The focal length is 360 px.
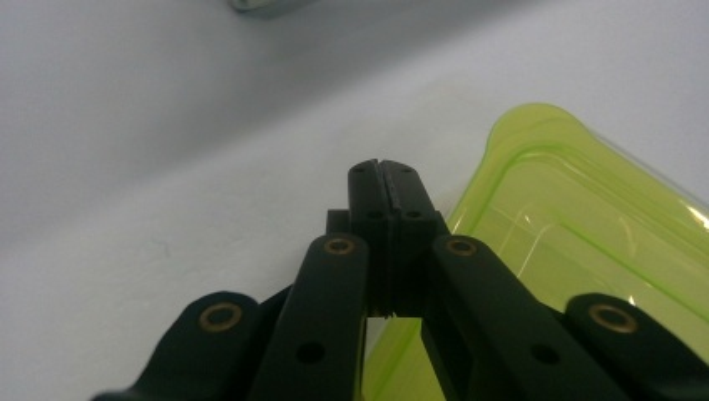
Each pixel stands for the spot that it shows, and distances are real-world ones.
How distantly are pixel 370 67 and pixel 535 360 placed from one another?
127mm

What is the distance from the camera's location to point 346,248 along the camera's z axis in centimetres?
7.9

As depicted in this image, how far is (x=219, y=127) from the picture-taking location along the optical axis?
139 mm

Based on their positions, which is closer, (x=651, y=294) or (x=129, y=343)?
(x=129, y=343)

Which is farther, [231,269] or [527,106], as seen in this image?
[527,106]

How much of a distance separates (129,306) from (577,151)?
18.6 cm

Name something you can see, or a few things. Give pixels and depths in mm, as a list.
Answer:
- green lid (587,243): 149 mm

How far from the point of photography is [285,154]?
0.140m

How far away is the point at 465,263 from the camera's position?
73 mm

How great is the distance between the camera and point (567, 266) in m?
0.145

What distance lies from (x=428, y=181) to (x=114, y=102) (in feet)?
0.407

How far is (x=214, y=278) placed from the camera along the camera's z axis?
0.430ft

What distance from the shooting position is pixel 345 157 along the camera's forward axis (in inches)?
5.63

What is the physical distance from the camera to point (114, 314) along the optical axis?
0.126 m

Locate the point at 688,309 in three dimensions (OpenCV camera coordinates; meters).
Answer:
(0.138, 0.045, 0.149)

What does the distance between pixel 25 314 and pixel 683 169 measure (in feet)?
0.873

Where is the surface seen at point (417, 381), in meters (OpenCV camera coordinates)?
(0.021, 0.061, 0.122)
